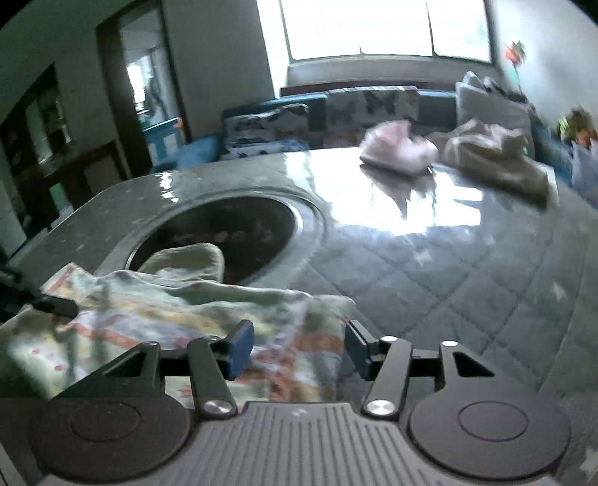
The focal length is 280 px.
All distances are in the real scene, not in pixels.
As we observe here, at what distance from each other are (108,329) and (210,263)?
0.116m

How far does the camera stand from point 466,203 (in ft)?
0.991

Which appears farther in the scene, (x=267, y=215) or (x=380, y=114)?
(x=380, y=114)

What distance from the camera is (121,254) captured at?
336 millimetres

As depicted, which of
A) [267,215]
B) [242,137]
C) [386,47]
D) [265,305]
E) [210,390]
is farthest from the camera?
[386,47]

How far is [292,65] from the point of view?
2.086 meters

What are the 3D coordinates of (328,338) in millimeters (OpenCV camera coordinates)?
(18, 49, 166)

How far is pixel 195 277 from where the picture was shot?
24.5 cm

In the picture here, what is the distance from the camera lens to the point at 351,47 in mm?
2002

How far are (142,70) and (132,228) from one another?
4199 millimetres

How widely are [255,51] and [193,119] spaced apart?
0.755m

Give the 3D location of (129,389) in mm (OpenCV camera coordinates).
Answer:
(-43, 33, 55)

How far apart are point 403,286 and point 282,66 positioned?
95.52 inches

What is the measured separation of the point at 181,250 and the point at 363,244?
0.191m

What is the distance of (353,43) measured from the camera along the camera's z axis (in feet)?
6.480

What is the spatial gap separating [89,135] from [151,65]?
184.5cm

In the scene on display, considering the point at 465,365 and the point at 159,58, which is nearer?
the point at 465,365

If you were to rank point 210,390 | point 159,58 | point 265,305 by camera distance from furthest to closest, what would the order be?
point 159,58
point 265,305
point 210,390

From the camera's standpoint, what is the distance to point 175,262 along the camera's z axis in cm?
27.4

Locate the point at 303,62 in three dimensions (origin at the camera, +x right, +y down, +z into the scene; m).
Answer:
(0.038, -1.786, 2.068)

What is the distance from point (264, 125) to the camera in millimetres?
1682

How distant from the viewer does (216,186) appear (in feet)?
1.559

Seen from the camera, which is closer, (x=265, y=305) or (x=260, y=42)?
(x=265, y=305)
